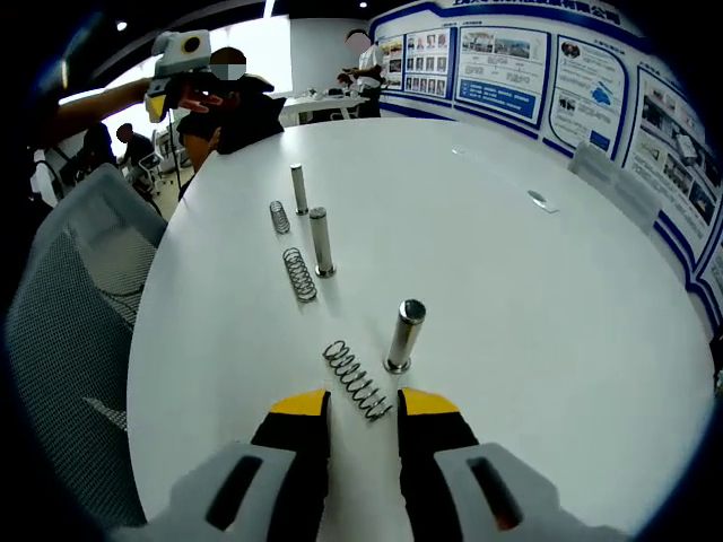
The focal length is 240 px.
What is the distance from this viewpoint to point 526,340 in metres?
0.146

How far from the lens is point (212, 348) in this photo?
0.459 ft

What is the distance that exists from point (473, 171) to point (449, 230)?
0.774 ft

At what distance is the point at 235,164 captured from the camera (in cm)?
41.8

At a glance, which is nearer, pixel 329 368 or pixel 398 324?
pixel 398 324

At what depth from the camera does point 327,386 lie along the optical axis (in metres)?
0.128

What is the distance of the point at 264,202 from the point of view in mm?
278

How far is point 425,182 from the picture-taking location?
1.048 feet

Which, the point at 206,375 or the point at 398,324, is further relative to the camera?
the point at 206,375

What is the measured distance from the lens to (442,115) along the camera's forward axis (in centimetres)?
240.9

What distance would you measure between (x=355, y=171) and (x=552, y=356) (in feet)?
1.148

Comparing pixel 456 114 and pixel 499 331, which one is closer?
pixel 499 331

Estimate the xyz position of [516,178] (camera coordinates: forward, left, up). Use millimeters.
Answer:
(380, -306, 203)

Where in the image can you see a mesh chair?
[79,283]

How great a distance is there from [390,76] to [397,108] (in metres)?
0.667

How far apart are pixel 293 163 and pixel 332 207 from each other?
0.198 metres

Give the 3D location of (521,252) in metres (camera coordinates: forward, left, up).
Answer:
(0.217, -0.168, 0.029)

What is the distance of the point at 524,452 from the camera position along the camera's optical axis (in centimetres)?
9.1
